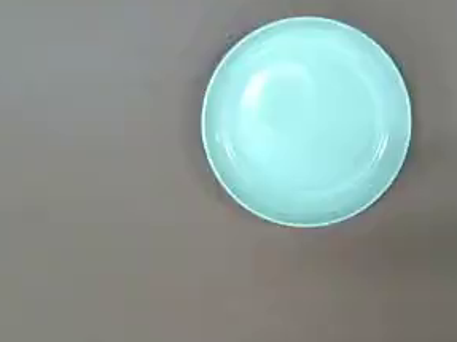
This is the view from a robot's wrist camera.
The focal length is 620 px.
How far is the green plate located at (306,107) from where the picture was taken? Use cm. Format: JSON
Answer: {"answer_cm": 60.1}
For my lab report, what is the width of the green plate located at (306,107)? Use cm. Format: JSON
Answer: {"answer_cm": 19.8}
